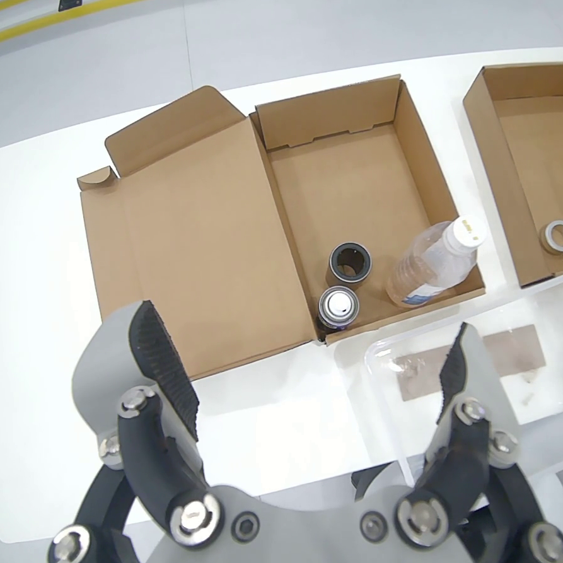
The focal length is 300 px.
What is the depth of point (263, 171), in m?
0.379
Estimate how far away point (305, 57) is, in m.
1.385
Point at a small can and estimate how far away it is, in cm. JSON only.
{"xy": [337, 310], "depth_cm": 31.9}
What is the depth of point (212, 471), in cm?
39.0
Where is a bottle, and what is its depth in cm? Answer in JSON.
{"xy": [441, 256], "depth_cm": 27.7}
